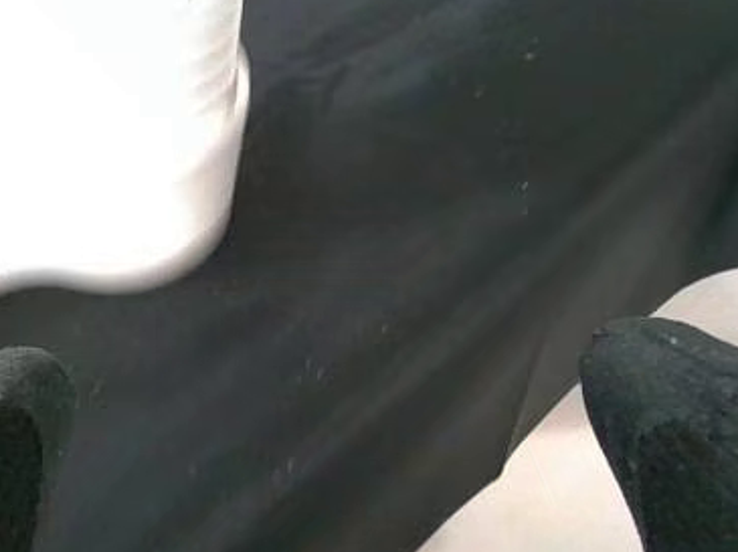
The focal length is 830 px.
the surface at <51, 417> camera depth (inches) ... 3.5
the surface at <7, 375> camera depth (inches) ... 3.3
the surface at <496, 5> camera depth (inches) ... 14.2
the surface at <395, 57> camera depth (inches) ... 12.7
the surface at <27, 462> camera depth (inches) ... 3.2
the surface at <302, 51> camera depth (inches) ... 12.4
